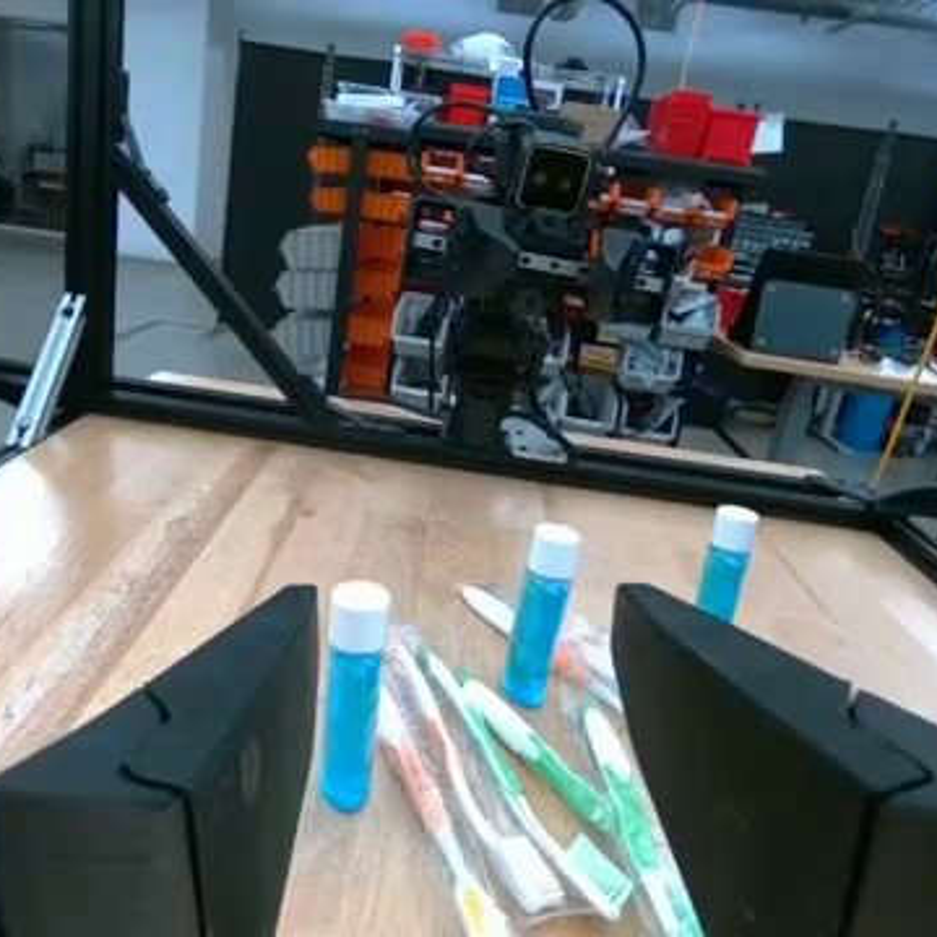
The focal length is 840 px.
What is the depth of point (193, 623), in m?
0.46
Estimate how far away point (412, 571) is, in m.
0.55
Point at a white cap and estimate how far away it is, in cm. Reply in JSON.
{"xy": [360, 612], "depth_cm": 31.5}
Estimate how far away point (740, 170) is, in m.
2.13
